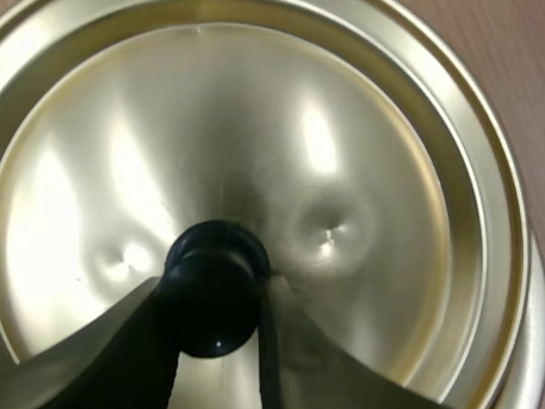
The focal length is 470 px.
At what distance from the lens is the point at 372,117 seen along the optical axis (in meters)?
0.150

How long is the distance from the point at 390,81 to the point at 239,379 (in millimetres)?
107

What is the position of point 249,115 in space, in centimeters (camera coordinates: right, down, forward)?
(-0.7, -2.9, 15.1)

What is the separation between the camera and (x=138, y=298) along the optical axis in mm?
108

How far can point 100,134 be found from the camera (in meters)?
0.151

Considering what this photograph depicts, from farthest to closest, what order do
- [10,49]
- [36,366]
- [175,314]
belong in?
[10,49], [175,314], [36,366]

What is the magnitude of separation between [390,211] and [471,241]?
26 mm

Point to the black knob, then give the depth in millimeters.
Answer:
[215, 283], 110 millimeters

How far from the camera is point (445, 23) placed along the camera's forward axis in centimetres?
21.3

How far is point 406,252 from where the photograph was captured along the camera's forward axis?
15.1 centimetres

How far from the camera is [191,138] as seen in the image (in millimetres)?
151

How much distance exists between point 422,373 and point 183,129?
0.108 meters

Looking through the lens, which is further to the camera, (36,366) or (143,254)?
(143,254)

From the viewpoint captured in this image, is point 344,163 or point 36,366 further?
point 344,163

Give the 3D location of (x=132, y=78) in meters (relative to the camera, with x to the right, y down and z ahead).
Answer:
(-0.046, -0.042, 0.150)

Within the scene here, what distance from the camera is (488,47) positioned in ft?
0.687

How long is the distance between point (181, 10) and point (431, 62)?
8.0cm

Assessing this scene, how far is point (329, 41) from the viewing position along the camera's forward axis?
0.146 m
